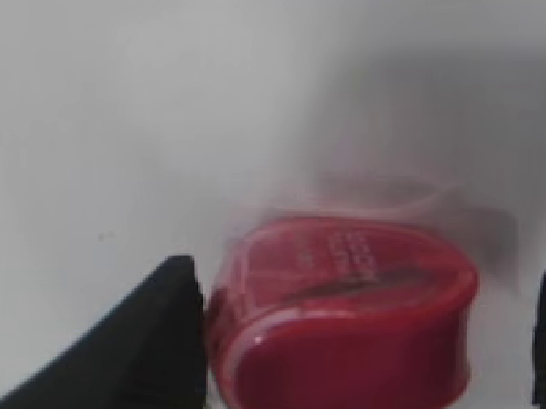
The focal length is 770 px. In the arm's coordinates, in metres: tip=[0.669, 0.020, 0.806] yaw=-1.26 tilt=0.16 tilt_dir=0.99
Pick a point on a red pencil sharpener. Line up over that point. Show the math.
Red pencil sharpener: pixel (342, 323)
Going straight down, the gripper lands at: (365, 275)
Gap right in the picture ≈ -0.002 m
Gap up in the picture ≈ 0.003 m
Picture right, in the arm's axes = (cos(yaw), sin(yaw)) = (cos(-1.26), sin(-1.26)) = (0.306, -0.952)
Picture up, in the arm's axes = (-sin(yaw), cos(yaw)) = (0.952, 0.306)
Move = gap right × picture right + gap up × picture up = -0.002 × (0.306, -0.952) + 0.003 × (0.952, 0.306) = (0.002, 0.003) m
Goal = tip + move = (0.669, 0.020) + (0.002, 0.003) = (0.671, 0.023) m
Length of the move = √(0.002² + 0.003²) = 0.004 m
Lined up before moving (within 0.02 m)? 0.004 < 0.02, so yes
